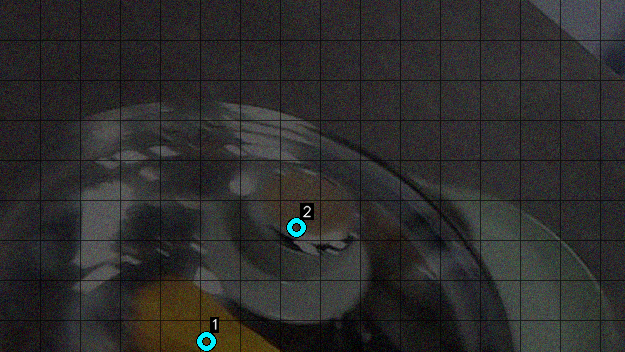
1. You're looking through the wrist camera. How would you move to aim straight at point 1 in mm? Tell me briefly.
62 mm to the left and 96 mm down, roughly.
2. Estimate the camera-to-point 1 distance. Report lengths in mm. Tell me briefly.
306 mm, roughly.
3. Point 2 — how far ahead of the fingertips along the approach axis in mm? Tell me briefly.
124 mm in the pointing direction.
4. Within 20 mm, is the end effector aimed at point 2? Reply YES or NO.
NO.
